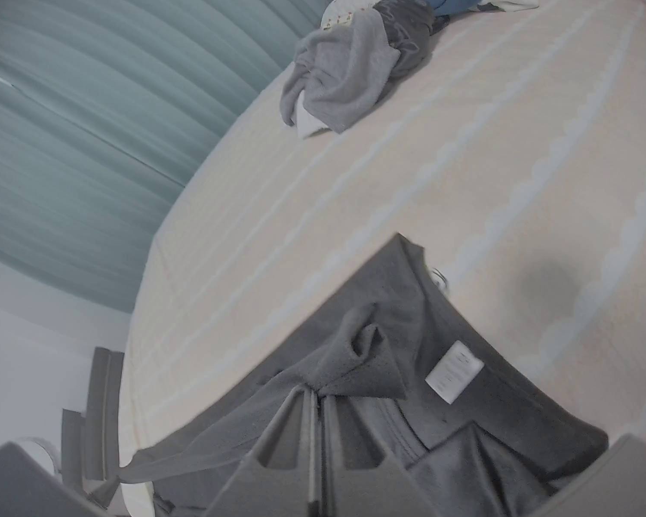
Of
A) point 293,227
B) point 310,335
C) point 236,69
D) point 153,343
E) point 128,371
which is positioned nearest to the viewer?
point 310,335

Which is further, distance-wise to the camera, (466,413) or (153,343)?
(153,343)

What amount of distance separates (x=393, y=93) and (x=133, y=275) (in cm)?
225.7

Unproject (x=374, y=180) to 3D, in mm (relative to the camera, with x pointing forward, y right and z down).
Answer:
(212, 51, -76)

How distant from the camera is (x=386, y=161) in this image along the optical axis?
21.2 centimetres

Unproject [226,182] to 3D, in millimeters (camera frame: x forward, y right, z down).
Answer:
(540, -250, -201)

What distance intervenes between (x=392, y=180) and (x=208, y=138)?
1425mm

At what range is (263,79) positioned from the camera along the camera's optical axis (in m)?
1.088

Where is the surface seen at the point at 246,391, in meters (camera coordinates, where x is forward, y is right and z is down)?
(0.199, -0.078, 0.136)

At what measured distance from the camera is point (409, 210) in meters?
0.175

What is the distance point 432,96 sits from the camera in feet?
0.684

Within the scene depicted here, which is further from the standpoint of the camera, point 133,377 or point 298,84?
point 133,377

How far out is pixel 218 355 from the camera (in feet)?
0.834

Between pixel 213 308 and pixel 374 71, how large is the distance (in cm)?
39.8

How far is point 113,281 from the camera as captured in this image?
154.5 centimetres

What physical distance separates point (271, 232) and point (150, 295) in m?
0.719

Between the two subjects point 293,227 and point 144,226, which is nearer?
point 293,227

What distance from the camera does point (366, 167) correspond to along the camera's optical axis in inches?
8.90

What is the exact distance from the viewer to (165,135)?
3.536 ft

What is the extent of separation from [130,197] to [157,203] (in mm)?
206

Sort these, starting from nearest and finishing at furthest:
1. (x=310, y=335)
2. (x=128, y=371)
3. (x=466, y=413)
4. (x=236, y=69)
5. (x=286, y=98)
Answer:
(x=466, y=413) → (x=310, y=335) → (x=286, y=98) → (x=128, y=371) → (x=236, y=69)

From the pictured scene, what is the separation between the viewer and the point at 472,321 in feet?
0.388
